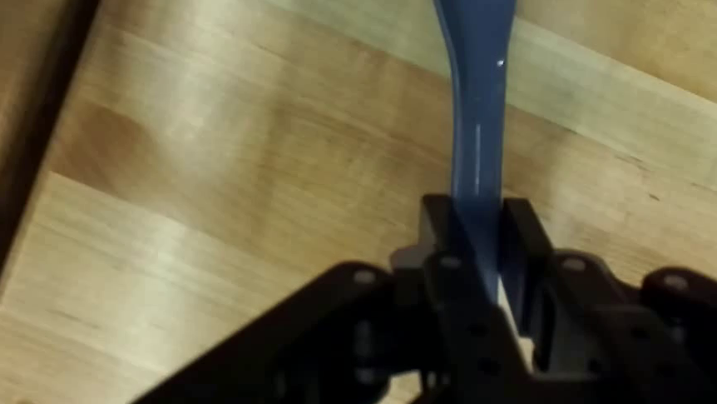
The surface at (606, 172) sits 8.1 inches from the camera.
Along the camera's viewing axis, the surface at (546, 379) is 3.9 inches out.
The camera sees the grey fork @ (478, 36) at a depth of 6.7 inches.
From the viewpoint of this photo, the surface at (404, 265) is 5.8 inches away.
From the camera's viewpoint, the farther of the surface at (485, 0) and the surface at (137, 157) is the surface at (137, 157).
